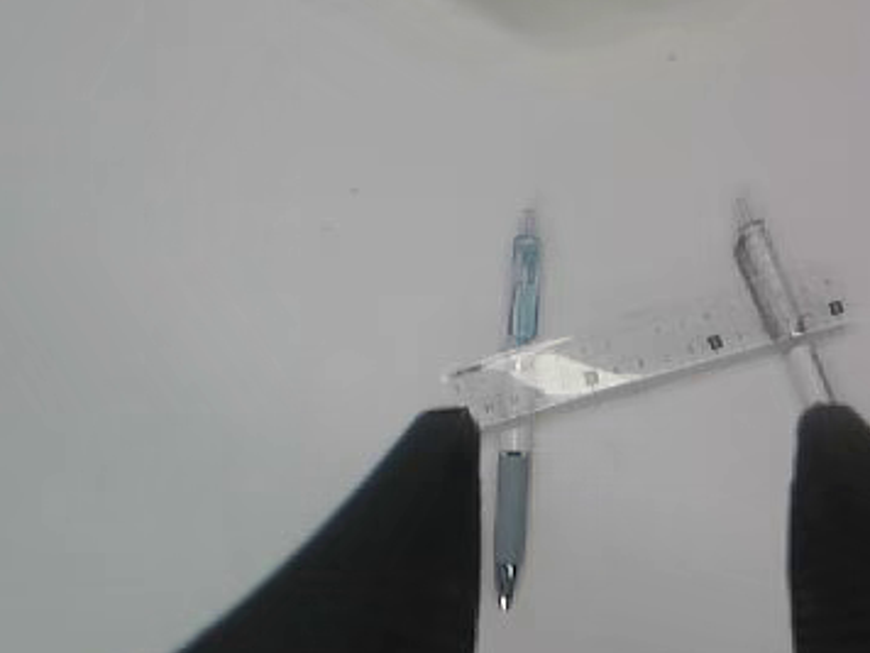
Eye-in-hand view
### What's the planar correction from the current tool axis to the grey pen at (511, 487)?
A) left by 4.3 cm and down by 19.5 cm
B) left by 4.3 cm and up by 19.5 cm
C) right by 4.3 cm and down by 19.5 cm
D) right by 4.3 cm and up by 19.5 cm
A)

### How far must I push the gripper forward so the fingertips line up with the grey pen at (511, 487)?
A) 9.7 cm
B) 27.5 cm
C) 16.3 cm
B)

